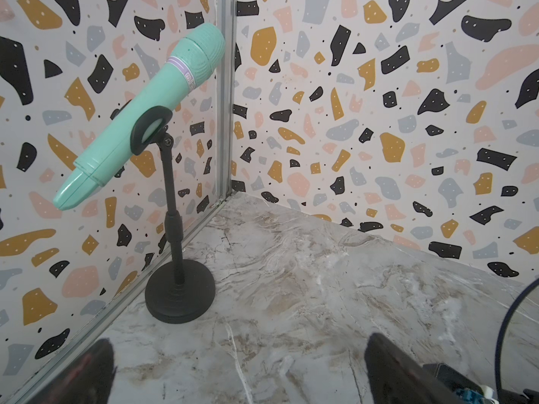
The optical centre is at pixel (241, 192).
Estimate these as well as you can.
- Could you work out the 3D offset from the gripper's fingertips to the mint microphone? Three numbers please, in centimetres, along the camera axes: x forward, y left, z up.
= [16.2, 5.3, 17.6]
